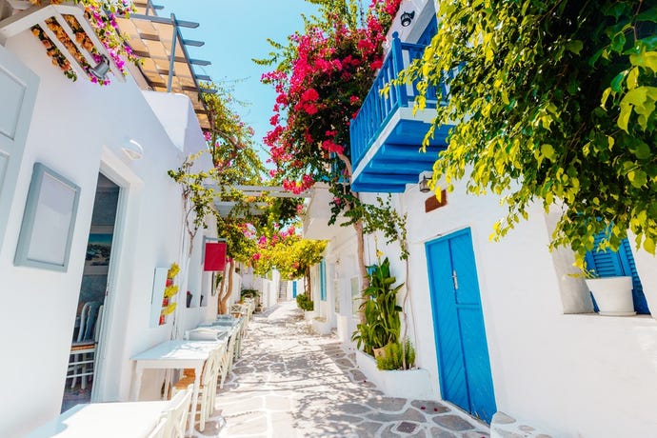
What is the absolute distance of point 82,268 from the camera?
2928mm

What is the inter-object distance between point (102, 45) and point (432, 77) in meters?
2.55

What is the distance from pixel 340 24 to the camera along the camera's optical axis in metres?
6.53

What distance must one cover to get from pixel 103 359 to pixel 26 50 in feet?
10.6

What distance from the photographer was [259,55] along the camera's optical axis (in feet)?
22.5

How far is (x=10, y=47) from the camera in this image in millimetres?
2033

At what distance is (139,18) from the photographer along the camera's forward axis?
6.08m

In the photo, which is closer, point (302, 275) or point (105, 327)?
point (105, 327)

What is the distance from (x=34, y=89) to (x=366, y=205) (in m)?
5.10

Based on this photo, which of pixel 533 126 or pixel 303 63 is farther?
pixel 303 63

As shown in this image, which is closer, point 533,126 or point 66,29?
point 533,126

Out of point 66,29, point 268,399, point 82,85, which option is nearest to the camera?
point 66,29

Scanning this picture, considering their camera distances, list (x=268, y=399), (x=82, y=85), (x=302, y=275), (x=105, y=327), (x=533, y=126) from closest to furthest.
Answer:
(x=533, y=126) → (x=82, y=85) → (x=105, y=327) → (x=268, y=399) → (x=302, y=275)

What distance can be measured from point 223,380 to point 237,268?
11.5m

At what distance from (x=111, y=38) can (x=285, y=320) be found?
16.5 meters

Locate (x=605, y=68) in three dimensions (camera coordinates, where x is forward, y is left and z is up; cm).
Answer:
(146, -133, 73)

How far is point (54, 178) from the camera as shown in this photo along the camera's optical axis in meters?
2.41

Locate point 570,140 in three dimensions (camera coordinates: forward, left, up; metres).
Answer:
(1.49, -1.19, 0.38)

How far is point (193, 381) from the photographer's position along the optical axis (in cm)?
442

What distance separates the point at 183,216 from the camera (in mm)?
6039

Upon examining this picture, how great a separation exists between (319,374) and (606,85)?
6792 millimetres

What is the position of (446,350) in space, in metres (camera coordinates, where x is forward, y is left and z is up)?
(4.80, -1.86, -2.08)

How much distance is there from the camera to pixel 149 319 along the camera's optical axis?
14.5 feet
